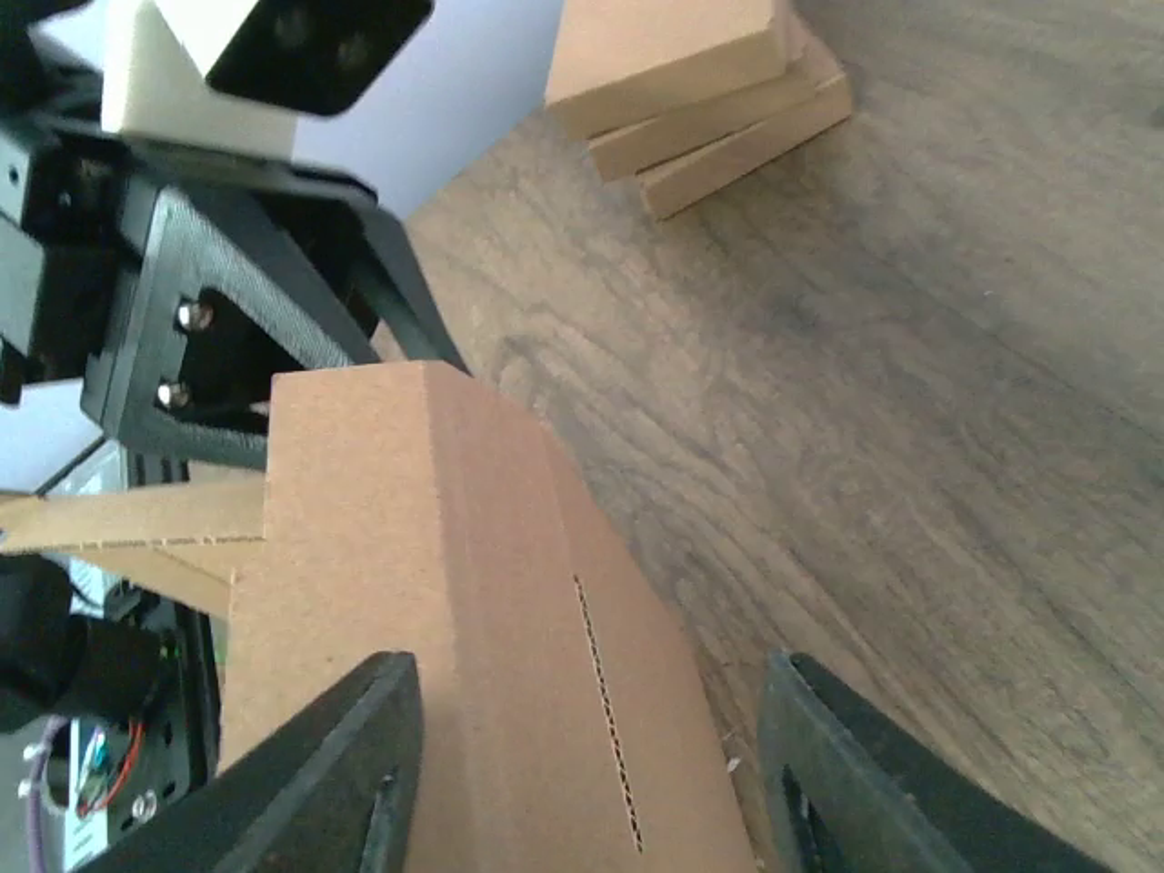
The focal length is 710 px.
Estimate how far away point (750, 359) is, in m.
0.384
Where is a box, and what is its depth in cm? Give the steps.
Position in the image: (632, 59)
Edges: (551, 69), (784, 69)
Size in pixels = 784 − 551 = 233 px
True size ≈ 13.6 cm
Depth = focal length × true size / size in pixels = 710 × 13.6 / 233 = 41.4 cm
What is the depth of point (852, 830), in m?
0.066
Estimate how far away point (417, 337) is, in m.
0.182
